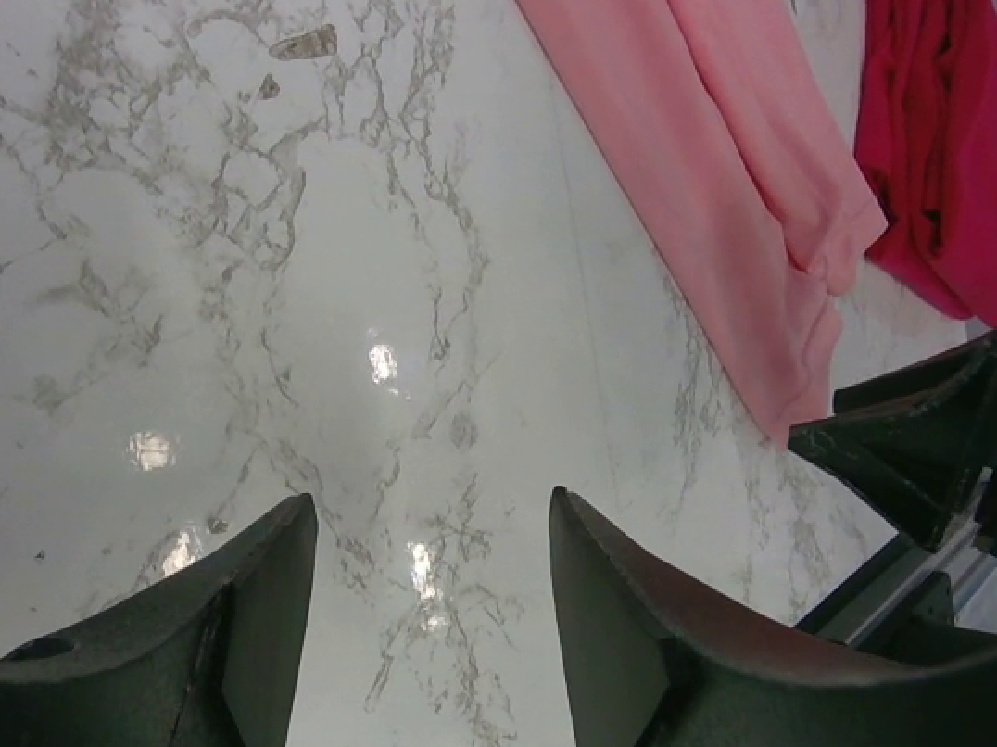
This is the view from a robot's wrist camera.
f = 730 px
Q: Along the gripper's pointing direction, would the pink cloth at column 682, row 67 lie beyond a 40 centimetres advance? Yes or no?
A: no
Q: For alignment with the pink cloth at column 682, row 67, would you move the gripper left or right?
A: The pink cloth at column 682, row 67? right.
